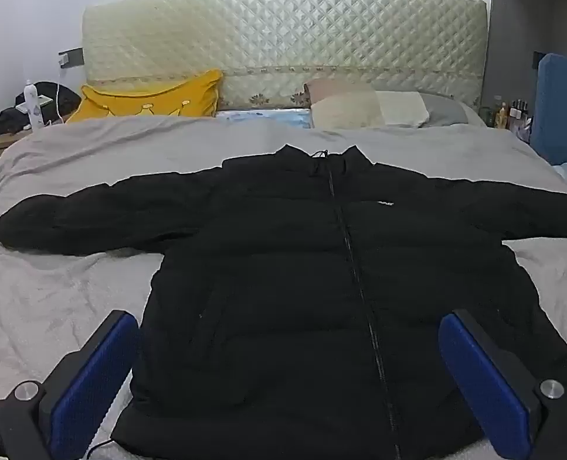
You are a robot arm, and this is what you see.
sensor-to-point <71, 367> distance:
7.9 cm
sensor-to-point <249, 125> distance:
105.1 cm
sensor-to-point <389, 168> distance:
79.0 cm
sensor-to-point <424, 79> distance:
131.1 cm
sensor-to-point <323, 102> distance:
120.3 cm
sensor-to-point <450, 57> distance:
125.3 cm
